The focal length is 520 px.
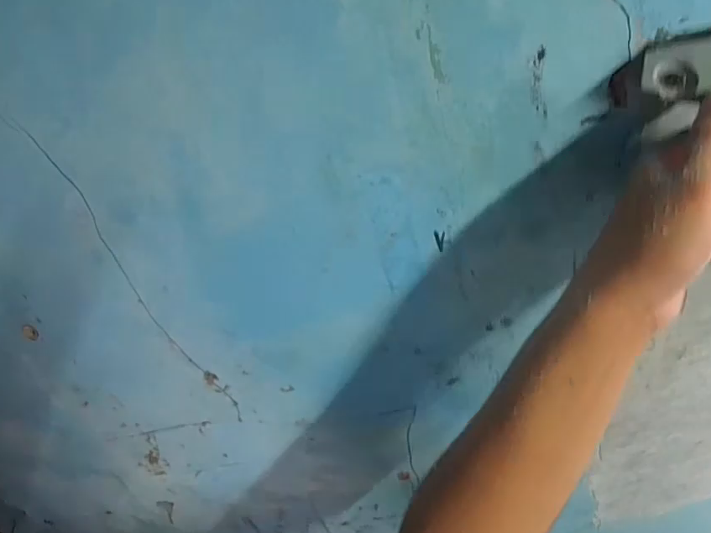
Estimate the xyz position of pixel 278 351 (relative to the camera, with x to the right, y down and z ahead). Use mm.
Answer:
(-61, 62, 393)

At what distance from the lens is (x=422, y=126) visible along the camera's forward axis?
283mm

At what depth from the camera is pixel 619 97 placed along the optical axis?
260mm

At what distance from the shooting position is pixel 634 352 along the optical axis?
23.6cm

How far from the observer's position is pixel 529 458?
0.832 ft

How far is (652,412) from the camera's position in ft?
1.417

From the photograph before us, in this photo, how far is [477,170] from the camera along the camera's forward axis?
0.297m

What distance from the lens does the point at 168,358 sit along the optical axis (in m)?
0.398

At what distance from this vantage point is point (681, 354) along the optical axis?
38.3 centimetres

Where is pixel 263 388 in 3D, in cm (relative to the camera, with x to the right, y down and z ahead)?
(-7.9, 9.5, 41.8)

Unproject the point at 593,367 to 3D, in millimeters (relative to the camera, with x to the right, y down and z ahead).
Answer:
(119, 50, 236)

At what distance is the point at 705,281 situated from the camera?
0.347 m
